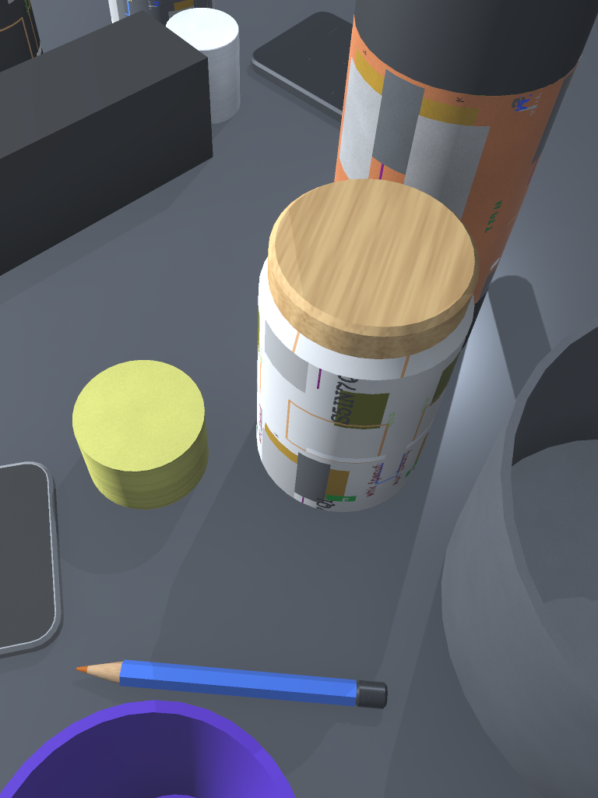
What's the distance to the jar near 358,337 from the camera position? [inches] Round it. Approximately 9 inches
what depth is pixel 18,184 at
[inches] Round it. Approximately 14 inches
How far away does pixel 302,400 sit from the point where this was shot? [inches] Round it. Approximately 10 inches
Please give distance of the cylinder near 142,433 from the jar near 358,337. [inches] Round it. Approximately 4 inches
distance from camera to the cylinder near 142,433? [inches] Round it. Approximately 12 inches
